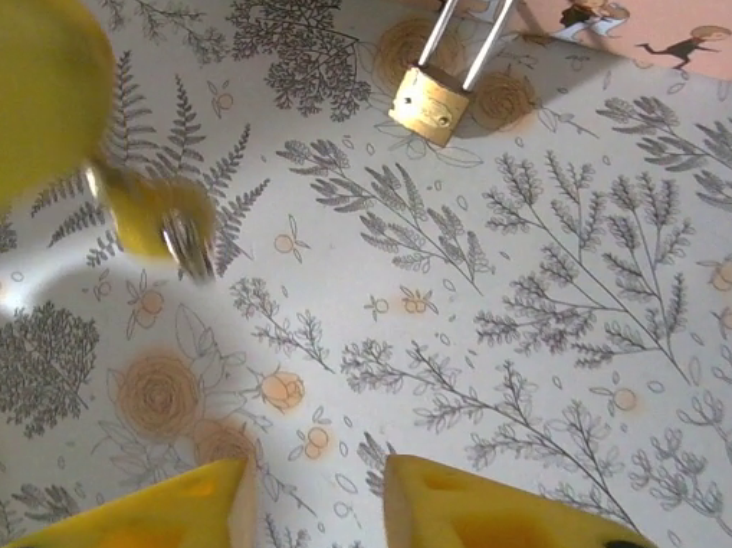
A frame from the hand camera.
To bring the tool in line with the padlock located at column 433, row 98, nudge it right.
The fingertips would come level with the padlock located at column 433, row 98 after a forward move of 0.171 m.
